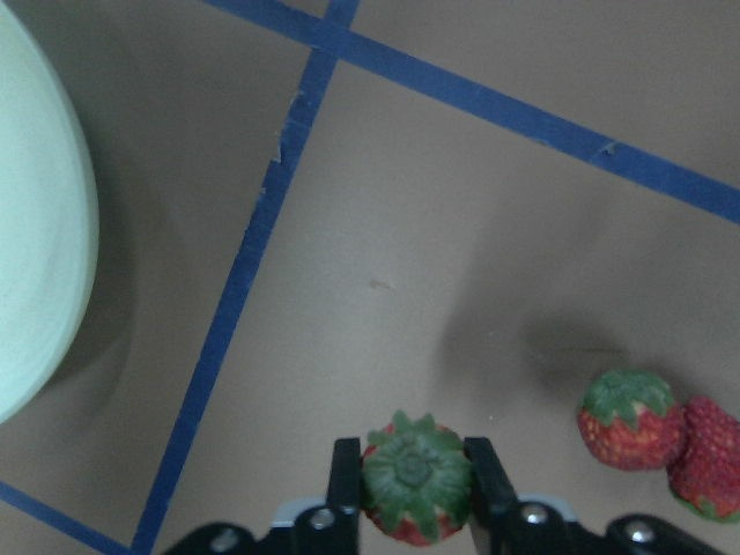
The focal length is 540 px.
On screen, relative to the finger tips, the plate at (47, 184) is higher.
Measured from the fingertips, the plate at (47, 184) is 16.5 cm away.
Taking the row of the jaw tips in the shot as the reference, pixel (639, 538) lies below it.
